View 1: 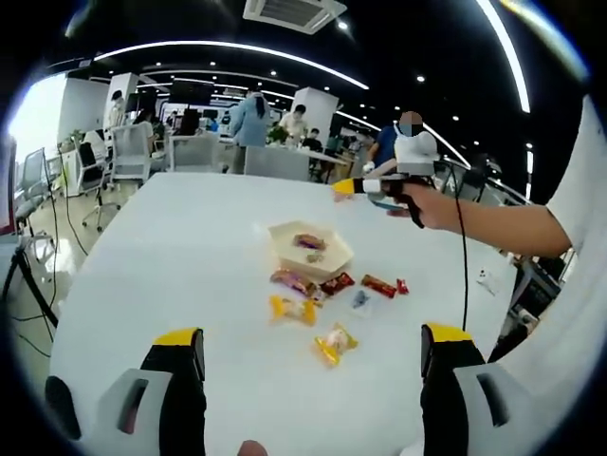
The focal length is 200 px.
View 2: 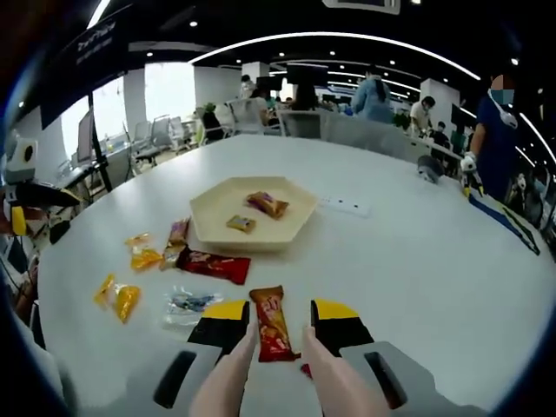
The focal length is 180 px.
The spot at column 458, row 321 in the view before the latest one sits 370 millimeters from the camera.
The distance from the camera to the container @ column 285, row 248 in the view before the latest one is 480 millimeters.
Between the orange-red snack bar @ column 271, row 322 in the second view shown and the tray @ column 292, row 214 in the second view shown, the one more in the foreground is the orange-red snack bar.
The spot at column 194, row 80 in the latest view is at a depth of 3909 millimeters.
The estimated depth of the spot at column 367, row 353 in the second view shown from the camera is 51 millimeters.
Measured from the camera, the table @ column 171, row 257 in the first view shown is 348 millimeters away.
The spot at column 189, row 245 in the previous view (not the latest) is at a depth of 396 millimeters.
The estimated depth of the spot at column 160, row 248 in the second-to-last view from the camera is 356 millimeters.
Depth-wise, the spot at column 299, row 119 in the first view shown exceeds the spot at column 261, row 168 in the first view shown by 2512 millimeters.
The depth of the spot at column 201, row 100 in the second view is 4433 millimeters.
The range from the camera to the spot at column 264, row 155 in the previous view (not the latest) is 1098 millimeters.
